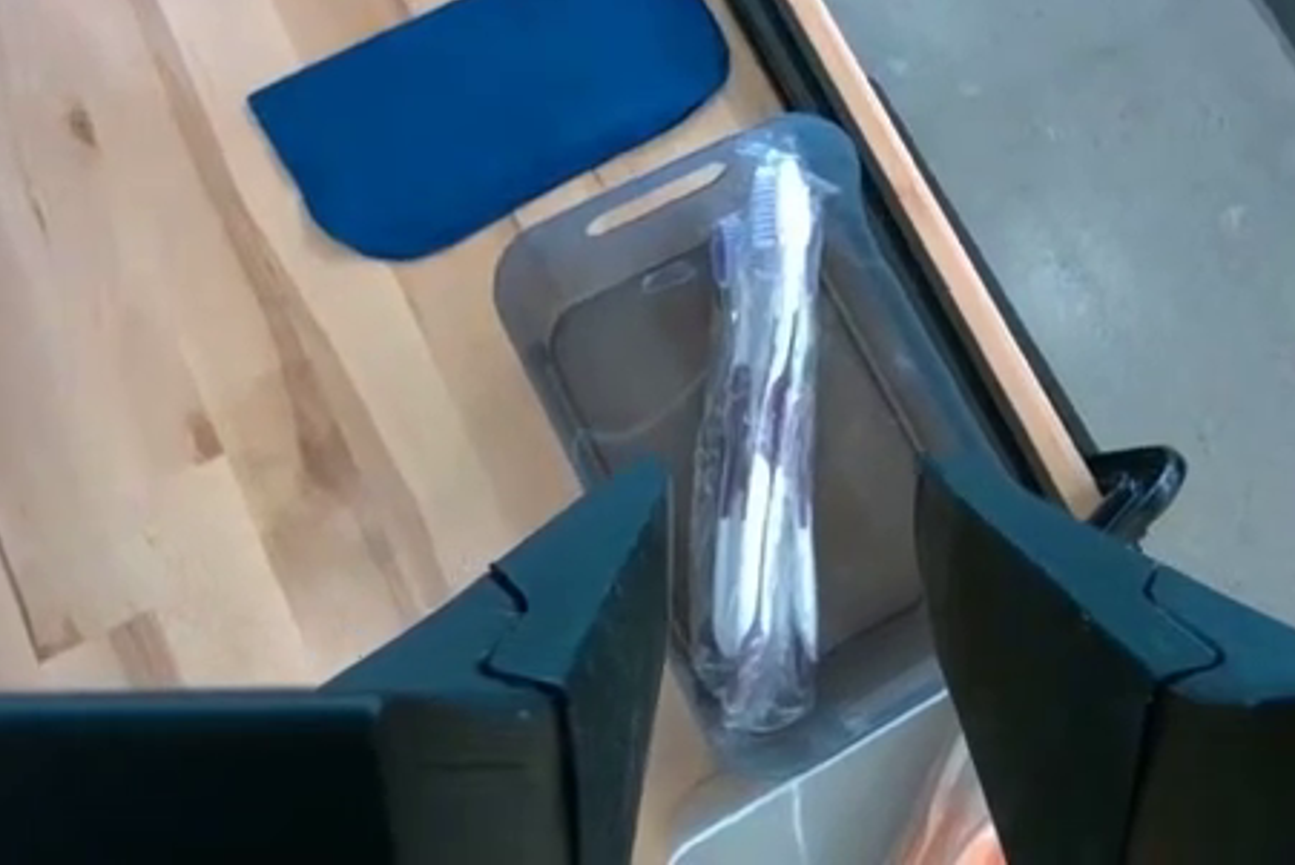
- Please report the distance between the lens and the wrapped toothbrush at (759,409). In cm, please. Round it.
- Around 34 centimetres
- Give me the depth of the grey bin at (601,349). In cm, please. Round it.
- Around 39 centimetres
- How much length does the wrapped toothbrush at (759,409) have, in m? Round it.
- Around 0.20 metres
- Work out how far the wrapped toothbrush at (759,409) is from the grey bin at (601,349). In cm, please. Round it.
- Around 8 centimetres
